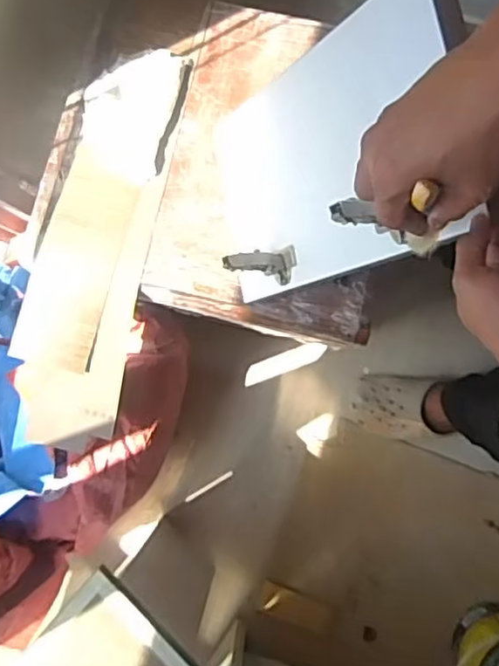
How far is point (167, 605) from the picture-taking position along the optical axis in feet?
4.152

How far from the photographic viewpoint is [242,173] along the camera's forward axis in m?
0.767

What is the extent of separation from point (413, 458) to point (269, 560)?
1.122 ft

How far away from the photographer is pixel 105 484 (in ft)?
3.416

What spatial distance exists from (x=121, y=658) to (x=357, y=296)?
1.758 feet

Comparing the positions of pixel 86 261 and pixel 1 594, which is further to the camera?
pixel 1 594

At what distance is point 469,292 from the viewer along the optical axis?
1.413 feet

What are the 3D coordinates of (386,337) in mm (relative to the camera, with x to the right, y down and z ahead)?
(288, -1, 1356)

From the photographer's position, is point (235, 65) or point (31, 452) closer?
point (235, 65)

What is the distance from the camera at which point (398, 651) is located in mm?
1322

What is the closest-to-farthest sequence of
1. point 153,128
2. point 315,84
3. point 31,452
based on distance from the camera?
point 315,84
point 153,128
point 31,452

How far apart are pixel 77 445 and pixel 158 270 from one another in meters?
0.271

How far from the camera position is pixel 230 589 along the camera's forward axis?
1.313 metres

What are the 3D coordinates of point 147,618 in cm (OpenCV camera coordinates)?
(-12.6, 34.3, 88.1)

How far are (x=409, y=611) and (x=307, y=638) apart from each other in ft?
0.654

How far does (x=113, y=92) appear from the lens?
819 mm

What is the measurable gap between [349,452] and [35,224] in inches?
31.16

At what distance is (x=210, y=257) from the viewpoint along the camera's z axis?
82.7 centimetres

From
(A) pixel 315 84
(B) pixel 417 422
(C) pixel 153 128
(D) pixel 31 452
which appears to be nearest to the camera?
(A) pixel 315 84

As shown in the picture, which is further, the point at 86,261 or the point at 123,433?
the point at 123,433

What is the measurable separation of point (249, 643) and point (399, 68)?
44.19 inches

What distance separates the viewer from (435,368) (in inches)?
52.36

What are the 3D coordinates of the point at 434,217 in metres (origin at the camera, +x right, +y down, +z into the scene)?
(0.128, -0.081, 0.430)
